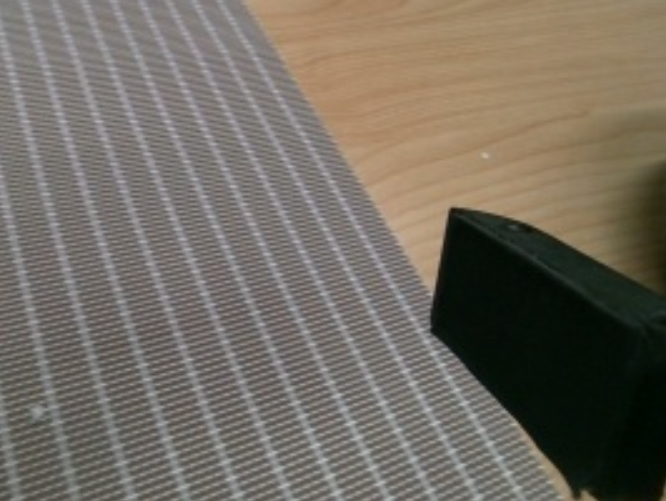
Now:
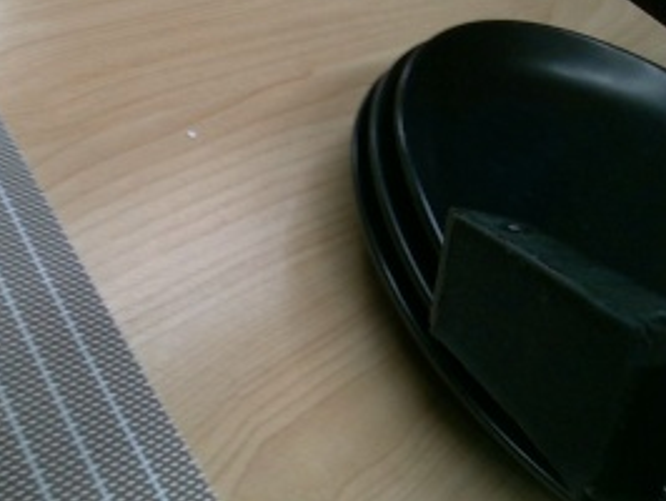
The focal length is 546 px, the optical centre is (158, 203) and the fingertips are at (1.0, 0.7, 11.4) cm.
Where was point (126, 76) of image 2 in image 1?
[418, 95]
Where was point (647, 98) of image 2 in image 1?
out of view
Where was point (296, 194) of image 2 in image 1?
[592, 225]
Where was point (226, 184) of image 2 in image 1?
[522, 205]
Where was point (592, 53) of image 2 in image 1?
out of view
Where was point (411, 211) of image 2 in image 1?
out of view
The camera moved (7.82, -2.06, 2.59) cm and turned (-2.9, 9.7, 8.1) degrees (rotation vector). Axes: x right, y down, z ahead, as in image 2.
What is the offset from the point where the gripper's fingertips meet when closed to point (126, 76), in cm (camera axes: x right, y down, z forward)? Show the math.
In image 1: (418, 95)
Lens distortion: small
With the camera's turn undone = (418, 95) rotated by (2.9, -9.7, -8.1) degrees = (296, 46)
Shift in x = 296 − 126 = 170 px
Pixels from centre = 296 − 158 = 138 px
Depth = (focal length × move right − pixels from centre × move ahead) / shift = (546 × 7.82 − 138 × 2.59) / 170 = (4269.72 − 357.42) / 170 = 3912.3 / 170 = 23.0 cm
Right of the camera = (x − centre x) × depth / focal length = (126 − 158) × 23.0 / 546 = -1.3 cm
Down from the camera = (y − centre y) × depth / focal length = (76 − 203) × 23.0 / 546 = -5.3 cm
Offset = (right, down, depth) − fingertips = (-1.3, -5.3, 23.0) − (1.0, 0.7, 11.4) = (-2.3, -6.0, 11.6) cm
Is that point where the fingertips would close? no
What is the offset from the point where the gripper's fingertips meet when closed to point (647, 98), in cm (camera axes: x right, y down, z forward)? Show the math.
In image 1: out of view, so can't triangulate
Depth by eye ≈ 23.5 cm
Right of the camera ≈ 21.3 cm
Down from the camera ≈ -4.5 cm
Offset = (right, down, depth) − fingertips = (21.3, -4.5, 23.5) − (1.0, 0.7, 11.4) = (20.3, -5.2, 12.1) cm
Is that point where the fingertips would close? no
